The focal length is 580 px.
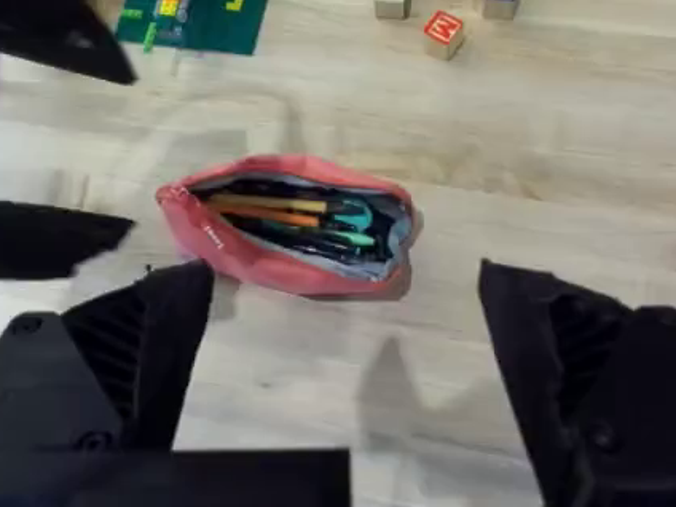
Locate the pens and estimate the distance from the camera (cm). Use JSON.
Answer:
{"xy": [295, 219], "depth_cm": 51.8}

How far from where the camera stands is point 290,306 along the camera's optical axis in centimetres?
54.0

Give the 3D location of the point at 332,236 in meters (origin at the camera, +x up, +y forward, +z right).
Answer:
(0.015, 0.514, -0.005)

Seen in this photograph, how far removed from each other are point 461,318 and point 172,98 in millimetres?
370

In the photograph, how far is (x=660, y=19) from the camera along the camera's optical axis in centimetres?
55.4

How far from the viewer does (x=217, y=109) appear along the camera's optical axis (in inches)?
23.58

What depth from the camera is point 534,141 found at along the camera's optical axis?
21.38 inches

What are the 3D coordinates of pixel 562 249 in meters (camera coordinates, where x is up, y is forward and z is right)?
(0.004, 0.517, 0.199)

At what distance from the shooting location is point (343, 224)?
515mm

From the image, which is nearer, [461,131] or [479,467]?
[479,467]

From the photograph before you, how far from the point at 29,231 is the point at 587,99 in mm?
482

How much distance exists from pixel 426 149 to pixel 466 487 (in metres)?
0.302

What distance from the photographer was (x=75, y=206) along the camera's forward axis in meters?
0.596

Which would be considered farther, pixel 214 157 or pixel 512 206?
pixel 214 157

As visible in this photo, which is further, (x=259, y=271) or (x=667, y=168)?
(x=667, y=168)

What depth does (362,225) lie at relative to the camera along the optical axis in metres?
0.519

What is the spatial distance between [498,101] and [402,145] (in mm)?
102

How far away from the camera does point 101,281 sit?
57.2 centimetres
